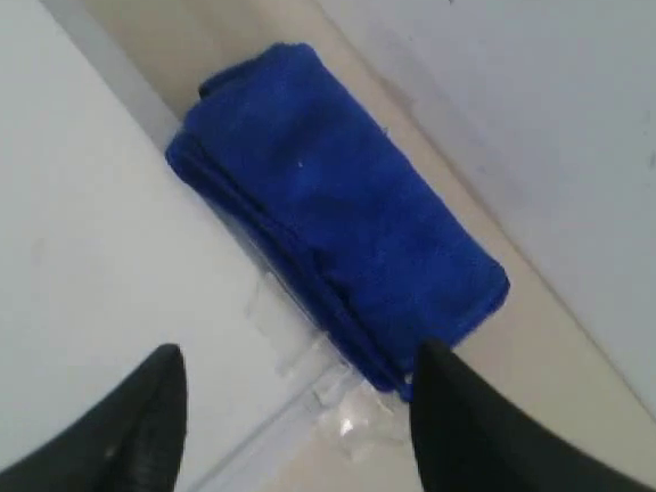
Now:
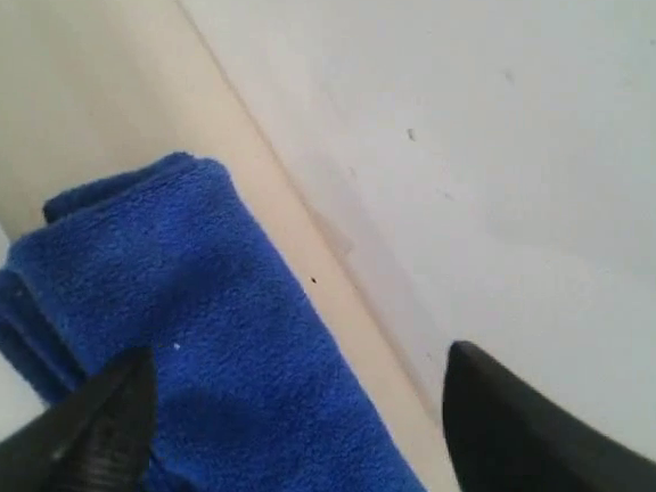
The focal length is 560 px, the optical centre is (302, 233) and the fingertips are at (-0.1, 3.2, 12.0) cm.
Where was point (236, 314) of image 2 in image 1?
[335, 144]
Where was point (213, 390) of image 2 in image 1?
[326, 190]
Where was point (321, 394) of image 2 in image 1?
[400, 188]
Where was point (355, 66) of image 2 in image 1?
out of view
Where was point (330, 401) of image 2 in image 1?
[407, 192]
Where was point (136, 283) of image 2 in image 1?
[266, 129]
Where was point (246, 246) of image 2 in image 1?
[336, 100]
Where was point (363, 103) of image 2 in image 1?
out of view
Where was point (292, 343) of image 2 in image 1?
[376, 159]
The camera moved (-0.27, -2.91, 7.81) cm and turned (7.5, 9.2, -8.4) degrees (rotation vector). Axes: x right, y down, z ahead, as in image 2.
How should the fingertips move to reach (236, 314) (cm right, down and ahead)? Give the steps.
Same point in image 1: (335, 144)
Lens distortion: small
Without the rotation = (335, 144) rotated by (-7.5, -9.2, 8.4) degrees = (252, 217)
Disparity in y = 217 - 314 = -97 px
Pixels from centre = 217 - 233 = -16 px
Depth = (focal length * move down - pixels from centre * move ahead) / disparity = (560 * (-2.91) - (-16) * 7.81) / (-97) = (-1629.6 - (-124.96)) / (-97) = -1504.64 / (-97) = 15.5 cm
Right of the camera = (x - centre x) * depth / focal length = (236 - 302) * 15.5 / 560 = -1.8 cm
Down from the camera = (y - centre y) * depth / focal length = (314 - 233) * 15.5 / 560 = 2.2 cm
Offset = (right, down, depth) - fingertips = (-1.8, 2.2, 15.5) - (-0.1, 3.2, 12.0) = (-1.7, -1.0, 3.5) cm
Between the fingers? no
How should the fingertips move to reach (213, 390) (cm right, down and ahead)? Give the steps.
Same point in image 1: (326, 190)
Lens distortion: small
Without the rotation = (326, 190) rotated by (-7.5, -9.2, 8.4) degrees = (237, 261)
Disparity in y = 261 - 390 = -129 px
Pixels from centre = 261 - 233 = 28 px
Depth = (focal length * move down - pixels from centre * move ahead) / disparity = (560 * (-2.91) - 28 * 7.81) / (-129) = (-1629.6 - 218.68) / (-129) = -1848.28 / (-129) = 14.3 cm
Right of the camera = (x - centre x) * depth / focal length = (213 - 302) * 14.3 / 560 = -2.3 cm
Down from the camera = (y - centre y) * depth / focal length = (390 - 233) * 14.3 / 560 = 4.0 cm
Offset = (right, down, depth) - fingertips = (-2.3, 4.0, 14.3) - (-0.1, 3.2, 12.0) = (-2.2, 0.8, 2.3) cm
Between the fingers? no
